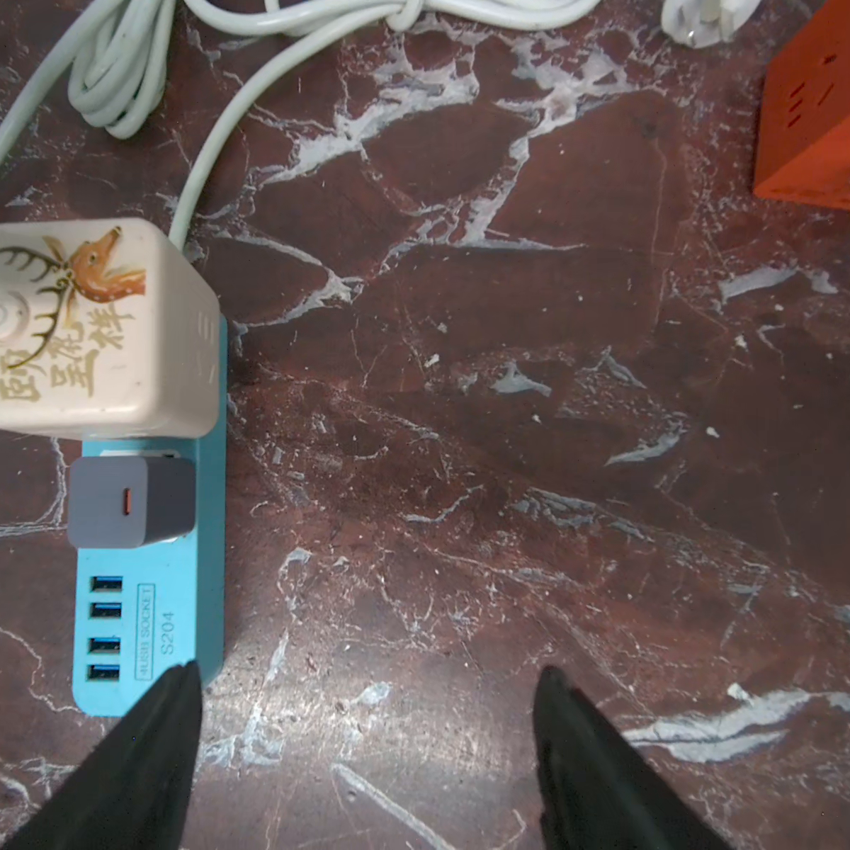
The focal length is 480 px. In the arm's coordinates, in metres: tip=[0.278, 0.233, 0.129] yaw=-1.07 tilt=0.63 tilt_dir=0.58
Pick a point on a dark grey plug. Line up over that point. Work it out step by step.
Dark grey plug: at (132, 497)
Spot straight below the gripper: (377, 587)
Offset right in the picture: about -0.080 m
Offset up in the picture: about 0.036 m
Picture right, in the arm's axes = (cos(yaw), sin(yaw)) = (cos(-1.07), sin(-1.07)) = (0.480, -0.877)
Picture up, in the arm's axes = (-sin(yaw), cos(yaw)) = (0.877, 0.480)
Move = offset right * picture right + offset up * picture up = -0.080 * (0.480, -0.877) + 0.036 * (0.877, 0.480) = (-0.007, 0.087) m
Target = tip + move = (0.278, 0.233) + (-0.007, 0.087) = (0.271, 0.320) m
Length of the move = sqrt((-0.007)^2 + 0.087^2) = 0.087 m
Lined up before moving (within 0.02 m)? 0.087 >= 0.02, so no
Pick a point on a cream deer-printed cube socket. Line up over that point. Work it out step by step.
Cream deer-printed cube socket: at (94, 311)
Spot straight below the gripper: (377, 587)
Offset right in the picture: about -0.078 m
Offset up in the picture: about 0.084 m
Picture right, in the arm's axes = (cos(yaw), sin(yaw)) = (cos(-1.07), sin(-1.07)) = (0.480, -0.877)
Picture up, in the arm's axes = (-sin(yaw), cos(yaw)) = (0.877, 0.480)
Move = offset right * picture right + offset up * picture up = -0.078 * (0.480, -0.877) + 0.084 * (0.877, 0.480) = (0.036, 0.109) m
Target = tip + move = (0.278, 0.233) + (0.036, 0.109) = (0.314, 0.342) m
Length of the move = sqrt(0.036^2 + 0.109^2) = 0.115 m
Lined up before moving (within 0.02 m)? 0.115 >= 0.02, so no
